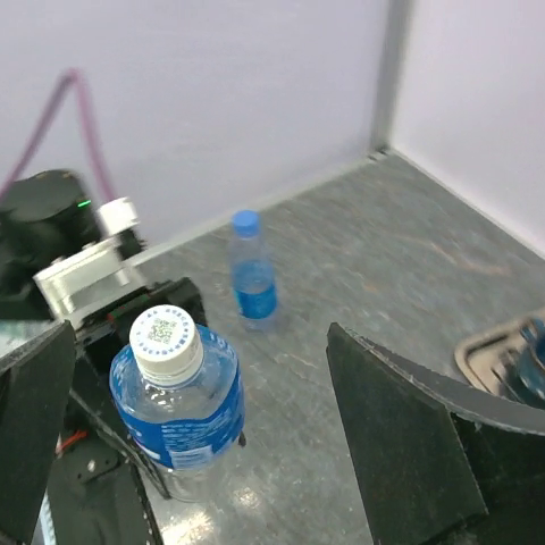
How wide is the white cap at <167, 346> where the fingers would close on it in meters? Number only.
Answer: 0.029
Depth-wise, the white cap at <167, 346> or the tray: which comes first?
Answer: white cap
